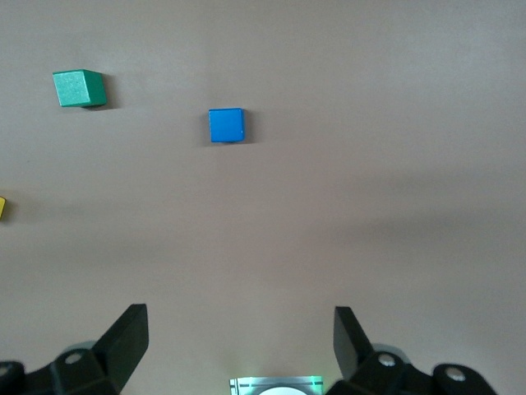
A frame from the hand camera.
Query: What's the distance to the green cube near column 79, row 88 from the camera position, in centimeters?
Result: ~47.7 cm
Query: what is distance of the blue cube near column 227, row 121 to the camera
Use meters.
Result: ~0.488 m
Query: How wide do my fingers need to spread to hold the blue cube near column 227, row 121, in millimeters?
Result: ~52 mm
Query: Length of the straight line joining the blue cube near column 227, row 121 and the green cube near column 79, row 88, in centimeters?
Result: ~22.8 cm
